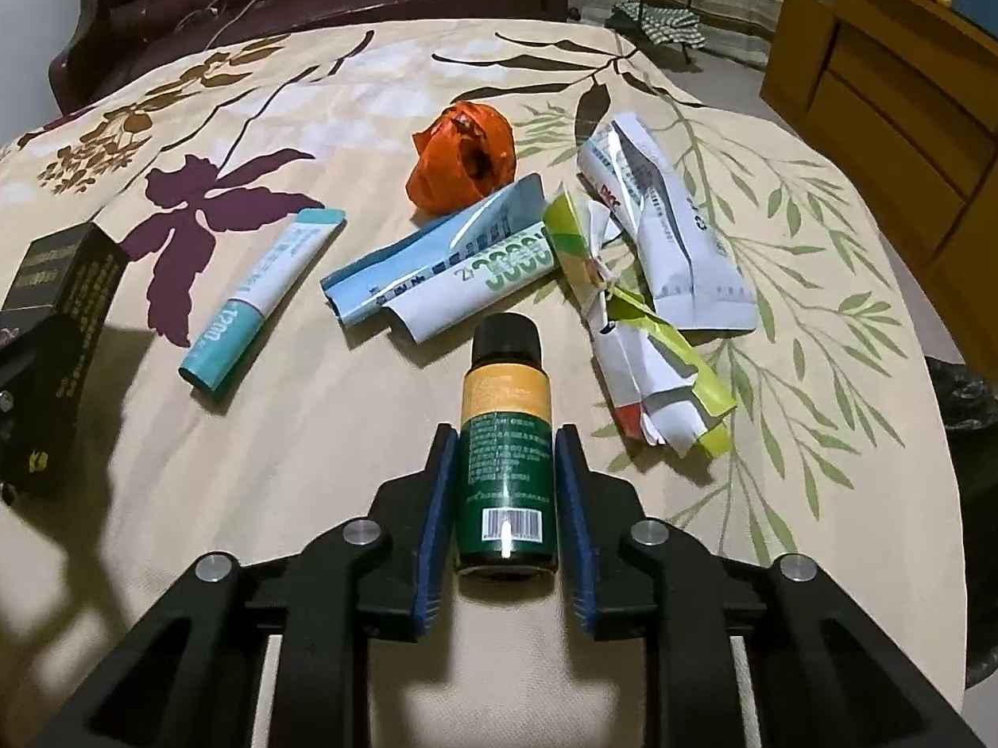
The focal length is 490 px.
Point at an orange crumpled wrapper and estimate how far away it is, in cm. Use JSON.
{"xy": [464, 156], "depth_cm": 16.9}
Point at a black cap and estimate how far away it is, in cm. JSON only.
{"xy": [507, 341], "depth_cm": 13.1}
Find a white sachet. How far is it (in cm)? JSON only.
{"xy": [667, 235], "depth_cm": 16.1}
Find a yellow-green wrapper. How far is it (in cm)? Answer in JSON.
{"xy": [635, 330], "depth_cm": 13.6}
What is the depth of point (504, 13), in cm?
152.5
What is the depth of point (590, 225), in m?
0.154
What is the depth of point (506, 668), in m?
0.094
